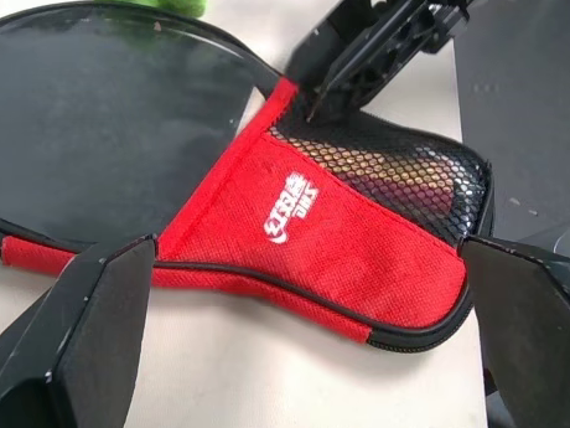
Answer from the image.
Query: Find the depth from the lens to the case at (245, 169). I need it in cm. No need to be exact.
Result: 22 cm
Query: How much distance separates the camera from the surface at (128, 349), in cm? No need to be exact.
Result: 8 cm
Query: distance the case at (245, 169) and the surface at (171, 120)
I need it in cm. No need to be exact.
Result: 5 cm
